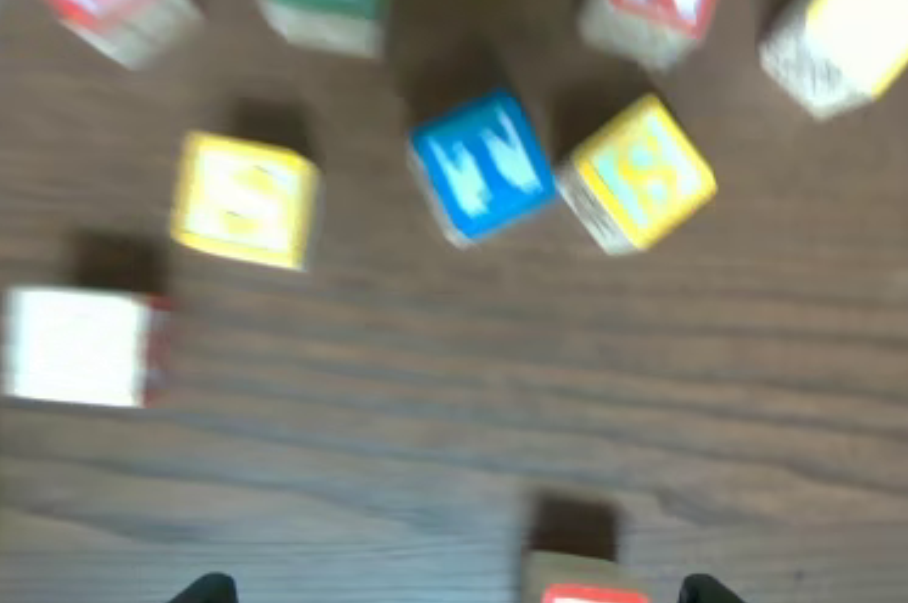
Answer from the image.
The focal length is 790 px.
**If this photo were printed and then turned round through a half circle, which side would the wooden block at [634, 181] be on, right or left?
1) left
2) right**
1) left

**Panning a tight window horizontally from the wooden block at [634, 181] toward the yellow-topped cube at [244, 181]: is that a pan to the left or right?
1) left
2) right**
1) left

